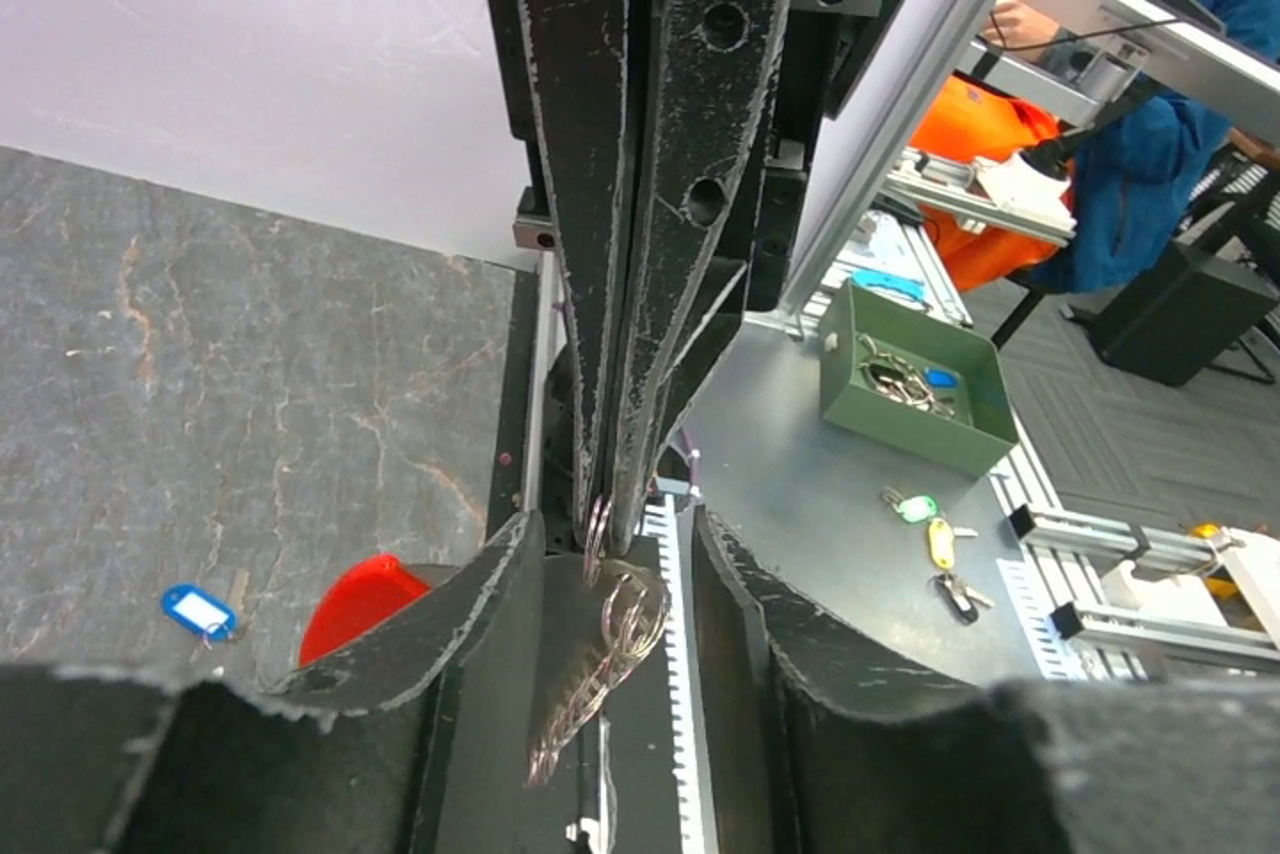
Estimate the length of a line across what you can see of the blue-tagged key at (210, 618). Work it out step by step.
Actual size ≈ 5.1 cm
Endpoints: (167, 591), (234, 634)
Apparent size = sqrt((234 - 167)^2 + (634 - 591)^2) = 80 px
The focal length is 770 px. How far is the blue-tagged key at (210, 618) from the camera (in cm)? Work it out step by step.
Distance = focal length * actual size / apparent size = 770 * 5.1 / 80 = 49.1 cm
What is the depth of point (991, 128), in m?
1.370
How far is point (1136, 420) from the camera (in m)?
2.626
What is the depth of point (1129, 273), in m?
1.484
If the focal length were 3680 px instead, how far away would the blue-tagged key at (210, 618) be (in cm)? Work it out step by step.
Distance = focal length * actual size / apparent size = 3680 * 5.1 / 80 = 234.6 cm
